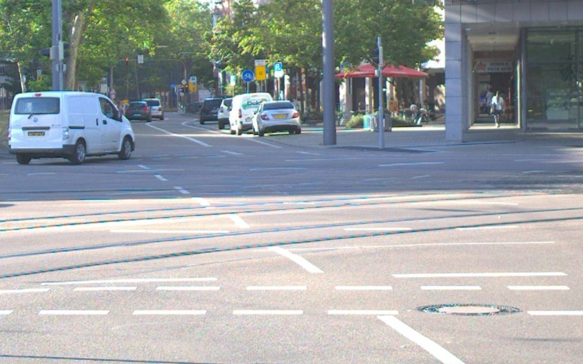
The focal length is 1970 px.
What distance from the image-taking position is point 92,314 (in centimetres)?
1420

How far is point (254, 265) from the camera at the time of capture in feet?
60.3

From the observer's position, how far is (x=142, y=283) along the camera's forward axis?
1664cm

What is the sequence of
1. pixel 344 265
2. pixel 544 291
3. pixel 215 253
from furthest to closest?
pixel 215 253 → pixel 344 265 → pixel 544 291

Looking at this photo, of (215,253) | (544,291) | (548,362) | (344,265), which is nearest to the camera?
(548,362)

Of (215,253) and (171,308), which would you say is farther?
(215,253)

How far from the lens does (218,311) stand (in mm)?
14494

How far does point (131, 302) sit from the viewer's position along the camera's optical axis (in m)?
15.1

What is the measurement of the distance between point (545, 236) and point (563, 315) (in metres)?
7.41

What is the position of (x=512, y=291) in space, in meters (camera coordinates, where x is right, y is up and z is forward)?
(1.78, -0.87, 15.97)

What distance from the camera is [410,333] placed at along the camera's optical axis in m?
13.1

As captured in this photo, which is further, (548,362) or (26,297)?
(26,297)

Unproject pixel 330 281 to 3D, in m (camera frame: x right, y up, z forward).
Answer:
(0.33, -0.84, 16.80)

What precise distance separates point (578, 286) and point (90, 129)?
111 ft

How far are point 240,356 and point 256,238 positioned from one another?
10.2 meters

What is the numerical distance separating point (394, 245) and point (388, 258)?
1.76 metres

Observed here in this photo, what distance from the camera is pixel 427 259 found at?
742 inches

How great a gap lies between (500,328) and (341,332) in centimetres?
112

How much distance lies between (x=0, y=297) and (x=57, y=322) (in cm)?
199

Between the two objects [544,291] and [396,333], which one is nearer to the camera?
[396,333]

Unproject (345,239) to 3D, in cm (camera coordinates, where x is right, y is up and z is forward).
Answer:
(59, -64, 2197)

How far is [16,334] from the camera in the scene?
12963 millimetres

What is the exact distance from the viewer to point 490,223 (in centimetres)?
2428
